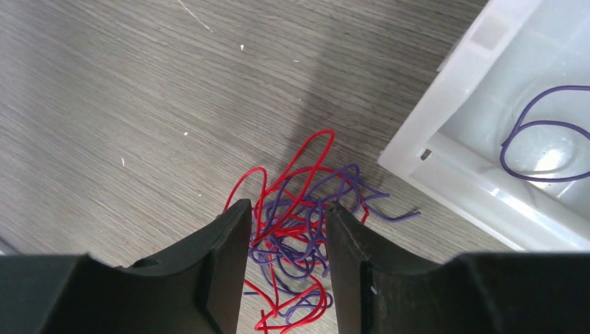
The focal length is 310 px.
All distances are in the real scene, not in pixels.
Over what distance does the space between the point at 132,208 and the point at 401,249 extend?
0.767ft

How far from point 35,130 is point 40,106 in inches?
1.05

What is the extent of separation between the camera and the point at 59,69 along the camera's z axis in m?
0.247

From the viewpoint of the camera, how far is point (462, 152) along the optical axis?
0.423 ft

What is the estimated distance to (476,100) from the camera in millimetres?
149

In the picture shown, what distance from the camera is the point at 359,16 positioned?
0.163 metres

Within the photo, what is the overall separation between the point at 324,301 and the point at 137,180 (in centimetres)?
17.0

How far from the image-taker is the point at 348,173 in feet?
0.597

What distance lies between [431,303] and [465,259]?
0.040 feet

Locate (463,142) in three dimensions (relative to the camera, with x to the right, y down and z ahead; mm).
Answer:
(85, -12, 155)

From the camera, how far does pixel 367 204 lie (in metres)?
0.182

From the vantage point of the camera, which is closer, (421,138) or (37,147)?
(421,138)

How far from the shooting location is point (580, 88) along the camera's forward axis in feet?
0.425

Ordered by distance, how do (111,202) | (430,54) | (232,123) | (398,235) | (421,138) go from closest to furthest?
(421,138) < (430,54) < (398,235) < (232,123) < (111,202)

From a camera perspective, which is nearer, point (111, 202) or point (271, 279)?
point (271, 279)

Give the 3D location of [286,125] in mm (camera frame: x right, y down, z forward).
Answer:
(-5, -26, 190)

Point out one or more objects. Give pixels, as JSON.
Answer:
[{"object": "cables", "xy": [293, 234]}]

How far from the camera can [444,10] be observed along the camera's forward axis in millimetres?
149
